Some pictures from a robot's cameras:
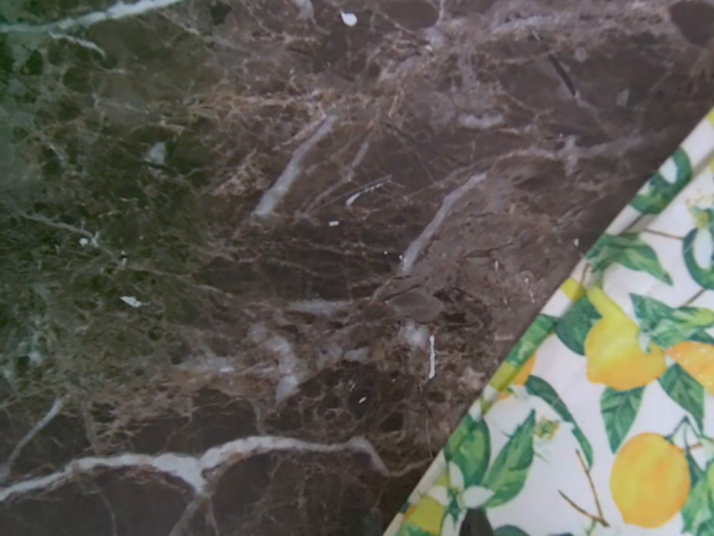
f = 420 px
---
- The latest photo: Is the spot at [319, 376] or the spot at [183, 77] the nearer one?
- the spot at [319, 376]
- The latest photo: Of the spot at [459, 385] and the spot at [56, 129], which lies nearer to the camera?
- the spot at [459, 385]
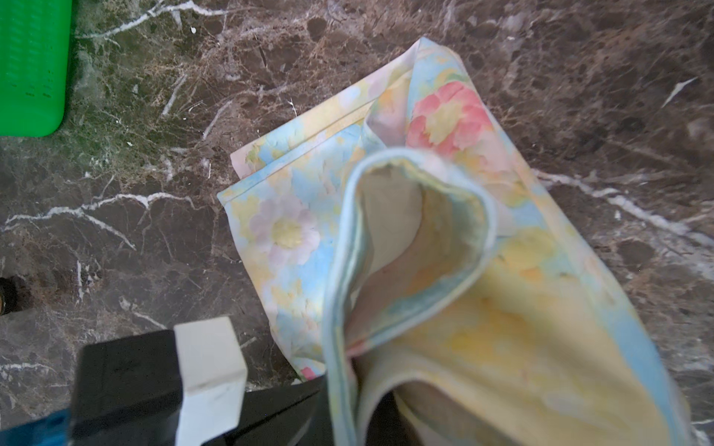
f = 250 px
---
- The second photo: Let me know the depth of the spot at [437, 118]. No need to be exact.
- 14 centimeters
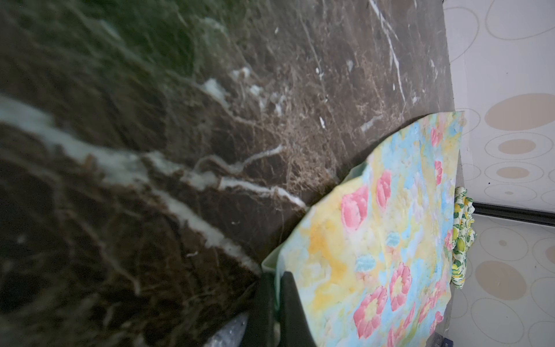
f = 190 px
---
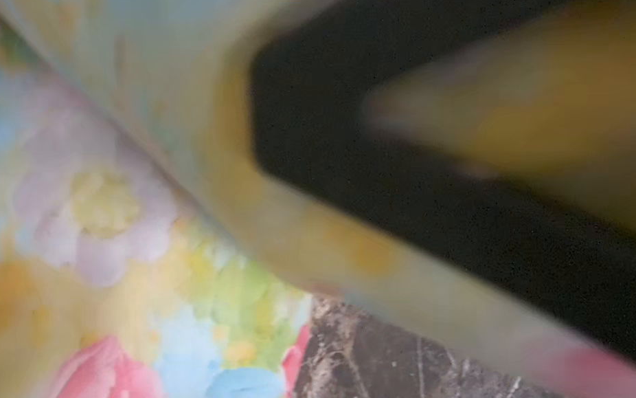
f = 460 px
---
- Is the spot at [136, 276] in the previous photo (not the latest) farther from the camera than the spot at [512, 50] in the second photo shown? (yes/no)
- no
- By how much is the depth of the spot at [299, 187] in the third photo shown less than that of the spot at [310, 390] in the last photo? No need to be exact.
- 10 centimeters
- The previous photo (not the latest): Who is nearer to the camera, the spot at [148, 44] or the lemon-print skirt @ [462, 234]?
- the spot at [148, 44]
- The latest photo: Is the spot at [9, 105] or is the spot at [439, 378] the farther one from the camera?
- the spot at [439, 378]
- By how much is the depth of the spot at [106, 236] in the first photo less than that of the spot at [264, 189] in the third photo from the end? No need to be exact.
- 4 centimeters
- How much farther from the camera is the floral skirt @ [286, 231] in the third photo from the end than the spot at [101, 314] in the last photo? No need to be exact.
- 7 centimeters
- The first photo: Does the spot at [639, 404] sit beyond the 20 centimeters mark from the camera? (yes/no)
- no
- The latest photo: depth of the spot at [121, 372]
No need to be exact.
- 13 centimeters
